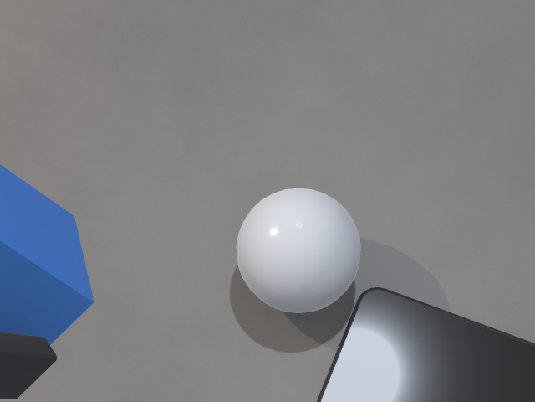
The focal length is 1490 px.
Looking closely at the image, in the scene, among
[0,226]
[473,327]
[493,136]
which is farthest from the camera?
[493,136]

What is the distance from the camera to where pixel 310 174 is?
72.6 centimetres

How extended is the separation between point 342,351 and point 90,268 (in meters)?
0.126

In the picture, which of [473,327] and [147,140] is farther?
[147,140]

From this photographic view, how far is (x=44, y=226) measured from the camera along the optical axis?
551 mm

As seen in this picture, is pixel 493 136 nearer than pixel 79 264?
No

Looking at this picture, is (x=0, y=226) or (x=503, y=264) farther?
(x=503, y=264)

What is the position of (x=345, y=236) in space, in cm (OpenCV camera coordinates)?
(3.5, 1.6, 66.0)

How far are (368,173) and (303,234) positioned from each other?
0.087m

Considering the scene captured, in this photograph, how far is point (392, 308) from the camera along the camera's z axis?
68.7 centimetres

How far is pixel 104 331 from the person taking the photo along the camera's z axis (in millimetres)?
692

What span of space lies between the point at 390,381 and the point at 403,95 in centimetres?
15.3

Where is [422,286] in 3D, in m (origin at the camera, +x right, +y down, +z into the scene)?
(0.073, 0.040, 0.701)

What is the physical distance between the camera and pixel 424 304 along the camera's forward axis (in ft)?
2.258

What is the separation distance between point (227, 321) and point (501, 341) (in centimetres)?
12.6

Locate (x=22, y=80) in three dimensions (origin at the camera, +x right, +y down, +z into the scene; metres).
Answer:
(-0.123, -0.060, 0.751)

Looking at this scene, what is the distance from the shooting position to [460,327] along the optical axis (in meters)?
0.683

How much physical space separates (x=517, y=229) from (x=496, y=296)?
1.42 inches

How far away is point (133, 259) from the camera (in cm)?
70.8

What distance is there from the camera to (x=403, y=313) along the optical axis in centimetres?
68.6

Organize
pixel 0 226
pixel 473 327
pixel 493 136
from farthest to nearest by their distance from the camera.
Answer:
pixel 493 136, pixel 473 327, pixel 0 226

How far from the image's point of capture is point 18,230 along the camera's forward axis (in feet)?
1.738

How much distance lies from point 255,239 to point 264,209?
0.047ft
